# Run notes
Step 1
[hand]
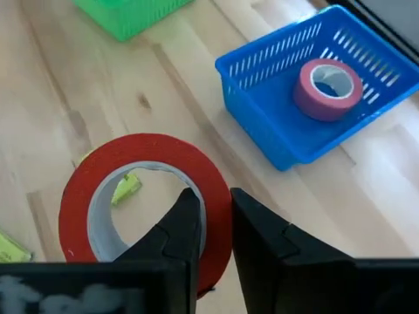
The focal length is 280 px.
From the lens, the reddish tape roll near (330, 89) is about 300 mm away.
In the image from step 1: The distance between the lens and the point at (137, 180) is 232 mm.
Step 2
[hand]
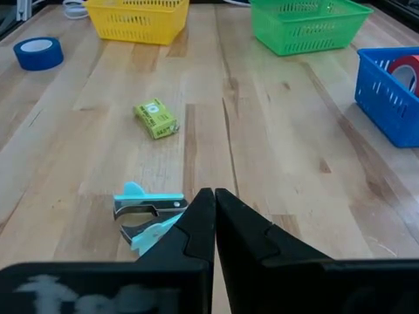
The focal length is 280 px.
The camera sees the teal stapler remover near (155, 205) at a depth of 204 mm.
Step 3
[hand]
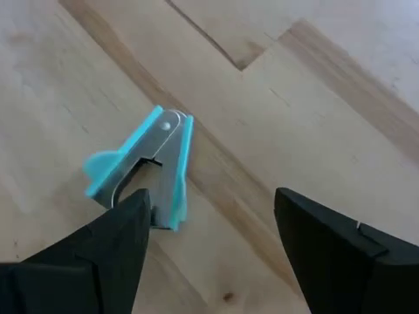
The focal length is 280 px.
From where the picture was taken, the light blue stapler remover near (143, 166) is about 130 mm away.
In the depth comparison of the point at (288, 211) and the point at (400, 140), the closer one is the point at (288, 211).
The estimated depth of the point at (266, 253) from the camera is 130 mm.
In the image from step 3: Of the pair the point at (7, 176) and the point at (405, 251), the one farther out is the point at (7, 176).
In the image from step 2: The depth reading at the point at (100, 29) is 454 mm.
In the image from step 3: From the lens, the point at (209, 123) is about 142 mm away.
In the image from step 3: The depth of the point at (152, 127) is 129 mm.
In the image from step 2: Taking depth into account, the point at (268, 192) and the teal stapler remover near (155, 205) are 94 mm apart.
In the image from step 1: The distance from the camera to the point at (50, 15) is 321 mm.
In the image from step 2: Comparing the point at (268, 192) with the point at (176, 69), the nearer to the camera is the point at (268, 192).
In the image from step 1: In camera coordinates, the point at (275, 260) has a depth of 65 mm.
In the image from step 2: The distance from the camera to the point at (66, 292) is 33 mm.
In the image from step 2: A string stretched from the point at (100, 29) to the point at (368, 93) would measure 402 mm.
